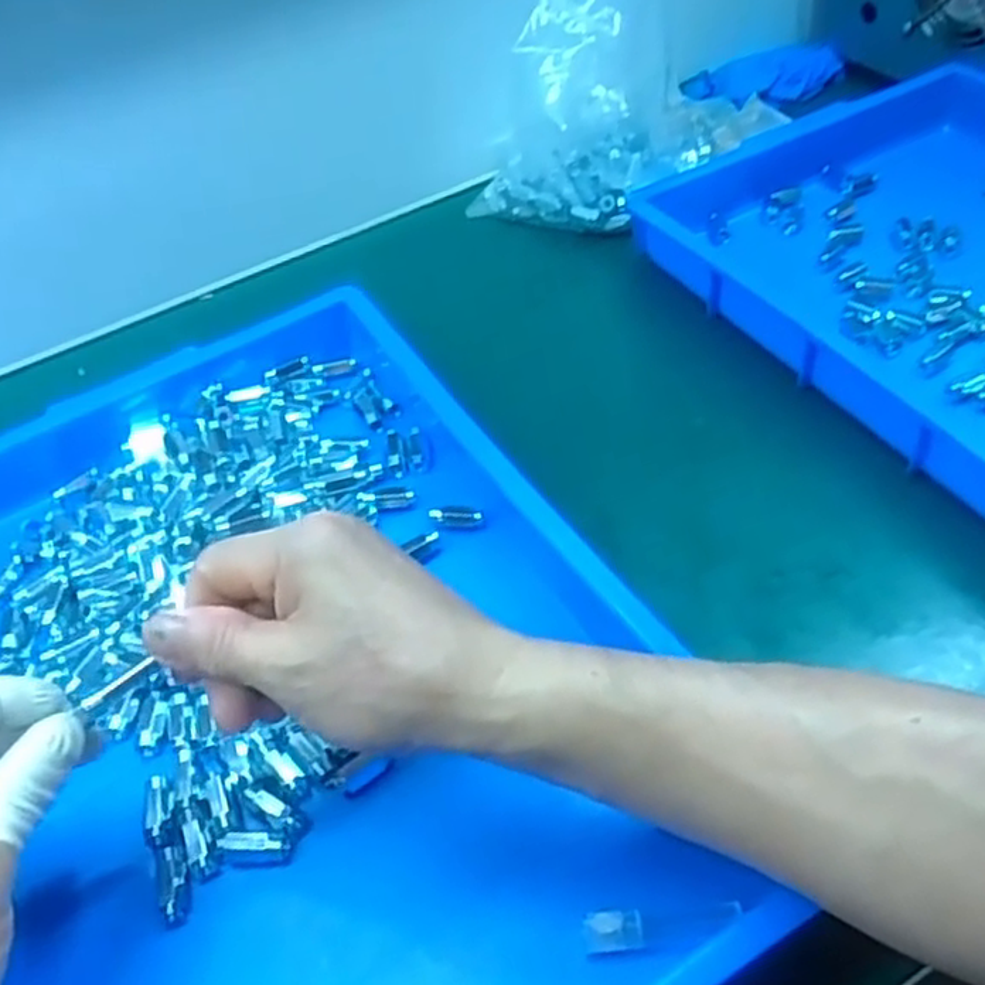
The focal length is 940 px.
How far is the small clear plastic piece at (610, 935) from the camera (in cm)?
33.6
